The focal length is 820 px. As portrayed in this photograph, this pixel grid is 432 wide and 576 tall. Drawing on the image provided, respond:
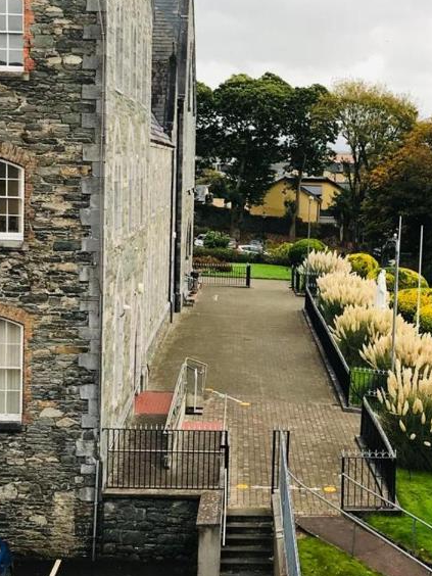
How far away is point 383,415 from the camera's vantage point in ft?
70.4

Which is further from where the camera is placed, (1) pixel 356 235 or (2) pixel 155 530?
(1) pixel 356 235

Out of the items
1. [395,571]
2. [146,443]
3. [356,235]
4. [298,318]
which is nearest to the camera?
[395,571]

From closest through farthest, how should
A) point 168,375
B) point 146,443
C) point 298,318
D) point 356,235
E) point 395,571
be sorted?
point 395,571 → point 146,443 → point 168,375 → point 298,318 → point 356,235

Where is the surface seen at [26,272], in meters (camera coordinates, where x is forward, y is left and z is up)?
(16.15, 3.69, 0.31)

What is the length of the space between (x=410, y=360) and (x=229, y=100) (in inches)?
2024

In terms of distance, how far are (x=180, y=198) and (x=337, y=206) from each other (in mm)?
35257

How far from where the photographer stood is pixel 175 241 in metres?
38.7

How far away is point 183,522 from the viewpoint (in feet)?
54.2

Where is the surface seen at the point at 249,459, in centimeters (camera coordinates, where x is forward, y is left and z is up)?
(1975, -82, -412)

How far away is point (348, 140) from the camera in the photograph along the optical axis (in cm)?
6739

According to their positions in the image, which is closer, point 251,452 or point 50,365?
point 50,365

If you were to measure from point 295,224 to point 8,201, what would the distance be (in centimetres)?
6170

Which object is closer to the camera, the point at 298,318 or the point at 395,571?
the point at 395,571

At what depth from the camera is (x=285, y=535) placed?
14336 mm

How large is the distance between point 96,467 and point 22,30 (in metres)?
8.58

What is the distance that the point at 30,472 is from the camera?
1655 centimetres

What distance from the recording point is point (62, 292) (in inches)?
635

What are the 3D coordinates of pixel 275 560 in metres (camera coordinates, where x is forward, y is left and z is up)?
(15.33, -1.11, -5.08)

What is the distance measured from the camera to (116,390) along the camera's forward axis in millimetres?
18565

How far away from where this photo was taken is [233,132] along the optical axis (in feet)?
239

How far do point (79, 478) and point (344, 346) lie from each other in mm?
14107

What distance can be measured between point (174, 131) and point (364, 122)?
3404cm
